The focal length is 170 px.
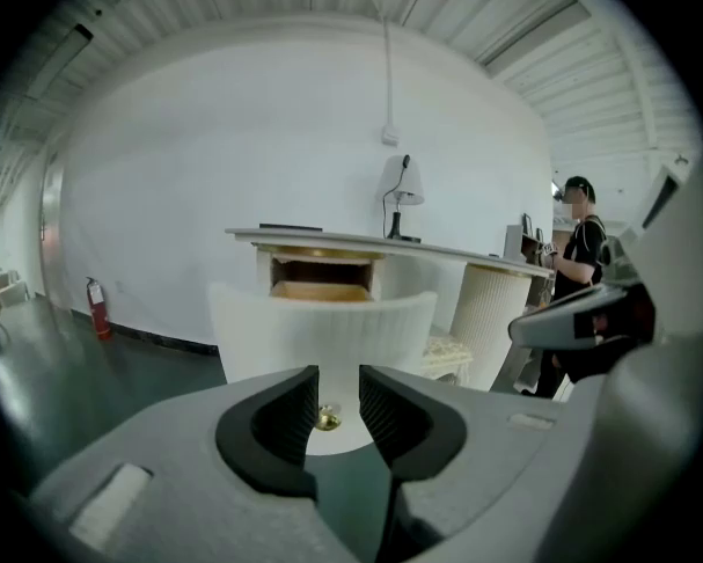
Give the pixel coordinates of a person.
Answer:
[572, 265]

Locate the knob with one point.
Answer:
[327, 421]

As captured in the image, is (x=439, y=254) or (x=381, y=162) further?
(x=381, y=162)

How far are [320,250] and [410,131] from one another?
1002 millimetres

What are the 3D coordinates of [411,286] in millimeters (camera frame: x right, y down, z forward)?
(348, 30, 984)

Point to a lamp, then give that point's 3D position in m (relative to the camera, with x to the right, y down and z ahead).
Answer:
[401, 200], at (0.222, -0.357, 0.722)

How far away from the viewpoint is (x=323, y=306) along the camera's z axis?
0.437 ft

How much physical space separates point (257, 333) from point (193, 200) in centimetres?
103.4

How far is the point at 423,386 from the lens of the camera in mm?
74

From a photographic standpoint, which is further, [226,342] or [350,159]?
[350,159]

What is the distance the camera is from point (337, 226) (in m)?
0.854

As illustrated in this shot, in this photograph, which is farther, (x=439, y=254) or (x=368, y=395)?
(x=439, y=254)

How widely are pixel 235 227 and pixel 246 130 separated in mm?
528

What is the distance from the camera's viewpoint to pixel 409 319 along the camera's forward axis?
0.158 meters

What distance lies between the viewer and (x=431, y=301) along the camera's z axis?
18.1 centimetres

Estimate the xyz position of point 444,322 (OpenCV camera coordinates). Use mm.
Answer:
(632, 279, 1104)

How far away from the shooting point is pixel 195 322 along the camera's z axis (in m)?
0.818

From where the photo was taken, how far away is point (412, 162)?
0.628 metres

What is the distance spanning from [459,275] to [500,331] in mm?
551

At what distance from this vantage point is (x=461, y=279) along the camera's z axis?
3.461 feet
